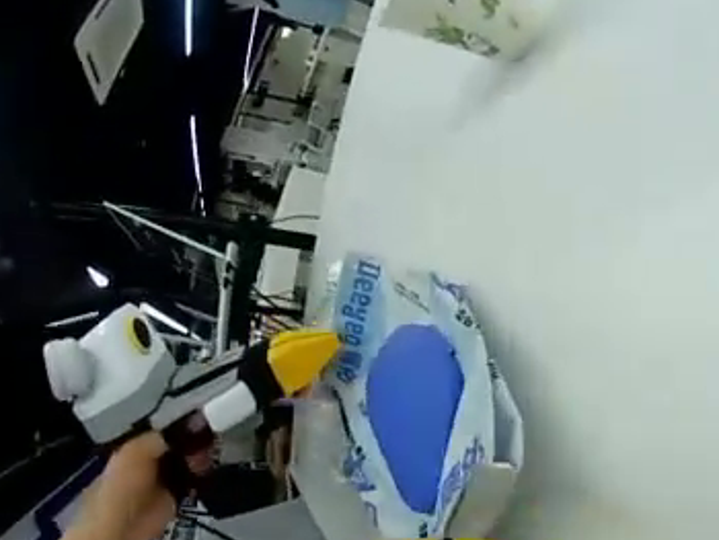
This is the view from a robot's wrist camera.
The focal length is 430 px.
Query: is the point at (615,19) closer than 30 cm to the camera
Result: Yes
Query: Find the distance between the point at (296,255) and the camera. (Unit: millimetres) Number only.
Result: 2262
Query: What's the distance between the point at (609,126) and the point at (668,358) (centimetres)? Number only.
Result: 9.4
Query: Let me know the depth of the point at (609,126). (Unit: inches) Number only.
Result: 5.6
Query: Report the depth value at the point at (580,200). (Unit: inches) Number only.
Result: 6.0
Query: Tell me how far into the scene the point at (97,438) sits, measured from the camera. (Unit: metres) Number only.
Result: 0.233
